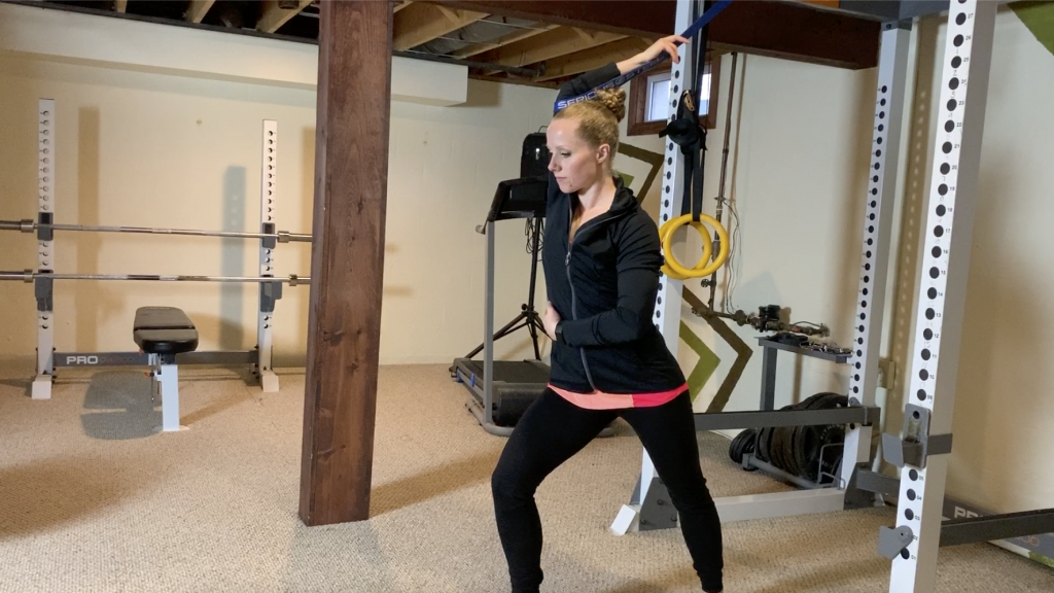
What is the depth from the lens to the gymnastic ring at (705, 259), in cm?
266.0
